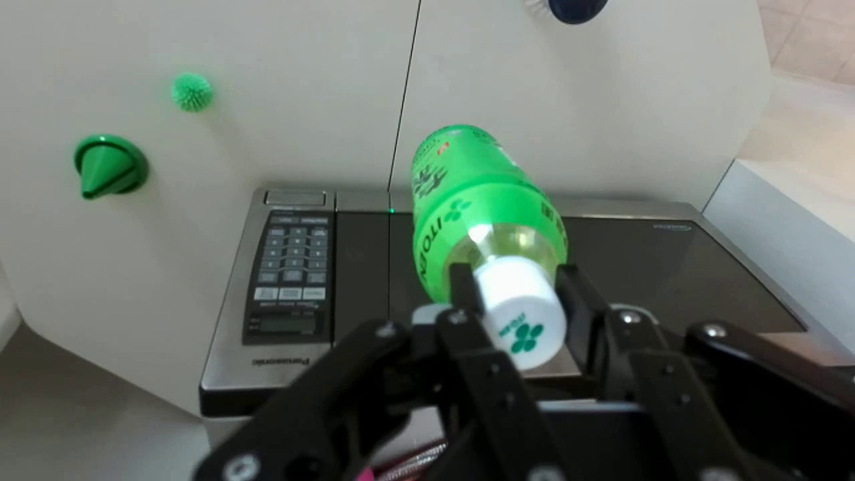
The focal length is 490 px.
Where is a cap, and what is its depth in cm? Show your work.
Location: (524, 312)
Opposite edges: (497, 258), (543, 363)
Span in the image = √((543 − 497)² + (363 − 258)²) = 115 px
True span ≈ 3.8 cm
Depth = focal length × true span ÷ span in the image = 490 × 3.8 ÷ 115 = 16.2 cm
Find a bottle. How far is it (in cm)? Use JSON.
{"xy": [488, 222], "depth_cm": 18.3}
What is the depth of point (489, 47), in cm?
51.5
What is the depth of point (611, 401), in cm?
11.8
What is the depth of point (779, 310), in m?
0.493
